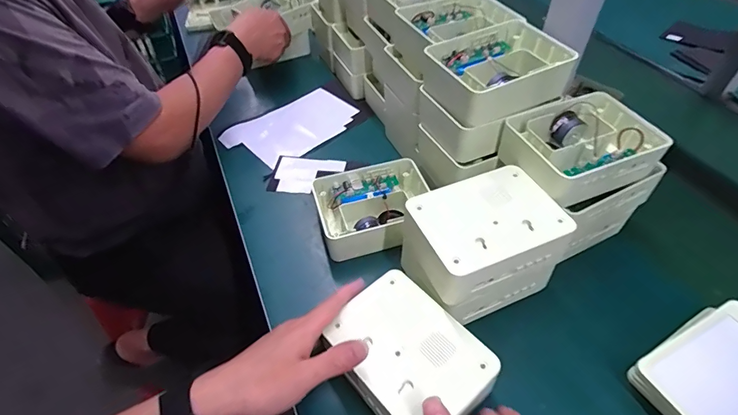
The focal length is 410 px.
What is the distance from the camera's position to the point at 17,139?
47.9 centimetres

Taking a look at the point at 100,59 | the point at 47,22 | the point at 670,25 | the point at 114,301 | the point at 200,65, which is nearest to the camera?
the point at 47,22

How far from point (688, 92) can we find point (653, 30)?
223mm

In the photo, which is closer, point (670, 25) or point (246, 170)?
point (246, 170)

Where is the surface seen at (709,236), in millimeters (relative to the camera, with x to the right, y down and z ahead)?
(386, 33, 461)

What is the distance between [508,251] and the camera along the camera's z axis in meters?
0.37

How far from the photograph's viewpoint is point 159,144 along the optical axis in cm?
55.9

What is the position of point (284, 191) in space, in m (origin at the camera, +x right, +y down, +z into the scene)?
(-0.121, -0.023, 0.587)

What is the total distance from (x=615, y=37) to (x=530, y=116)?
525mm

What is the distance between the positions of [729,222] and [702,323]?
5.73 inches

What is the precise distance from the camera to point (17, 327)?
138.3 centimetres

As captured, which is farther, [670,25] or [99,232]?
[670,25]

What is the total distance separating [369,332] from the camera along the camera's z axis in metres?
0.38

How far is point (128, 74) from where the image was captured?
51.7cm

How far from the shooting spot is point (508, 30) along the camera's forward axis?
0.50 metres

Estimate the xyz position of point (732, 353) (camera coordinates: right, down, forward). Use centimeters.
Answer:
(32.7, 13.2, 36.7)

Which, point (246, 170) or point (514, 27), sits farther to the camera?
point (246, 170)

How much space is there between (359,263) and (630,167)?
316 mm

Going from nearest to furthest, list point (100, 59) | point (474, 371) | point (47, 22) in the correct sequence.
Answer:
point (474, 371) < point (47, 22) < point (100, 59)

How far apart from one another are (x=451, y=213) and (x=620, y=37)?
68.6 centimetres

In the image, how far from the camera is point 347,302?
400 millimetres

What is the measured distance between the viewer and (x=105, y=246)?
66.7cm

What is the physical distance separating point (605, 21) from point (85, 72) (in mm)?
918
